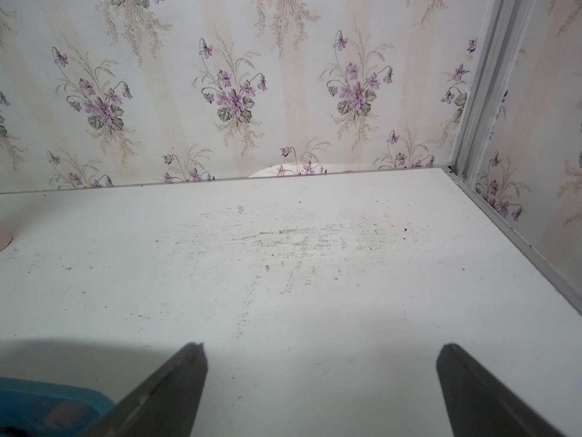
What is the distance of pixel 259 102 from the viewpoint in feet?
1.44

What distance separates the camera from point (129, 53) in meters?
0.42

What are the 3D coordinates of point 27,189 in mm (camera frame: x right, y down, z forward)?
(-531, -55, 550)

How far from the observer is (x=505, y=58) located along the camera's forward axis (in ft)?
1.13

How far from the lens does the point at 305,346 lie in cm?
20.9

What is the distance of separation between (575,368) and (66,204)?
68.0cm

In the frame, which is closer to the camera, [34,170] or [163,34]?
[163,34]

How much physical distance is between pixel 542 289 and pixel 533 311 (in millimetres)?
34

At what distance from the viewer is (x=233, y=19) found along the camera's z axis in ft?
1.25

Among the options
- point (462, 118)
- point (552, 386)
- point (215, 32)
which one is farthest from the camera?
point (462, 118)

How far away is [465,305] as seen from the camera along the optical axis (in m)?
0.22

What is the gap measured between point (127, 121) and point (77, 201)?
15.6cm

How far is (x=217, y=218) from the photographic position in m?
0.37

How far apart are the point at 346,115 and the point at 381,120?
0.212 ft

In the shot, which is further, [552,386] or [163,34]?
[163,34]

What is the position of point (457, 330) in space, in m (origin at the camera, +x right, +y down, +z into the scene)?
(0.145, 0.091, 0.200)

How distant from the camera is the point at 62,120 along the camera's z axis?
1.561 ft

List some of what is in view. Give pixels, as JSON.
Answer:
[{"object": "box", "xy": [22, 394]}]
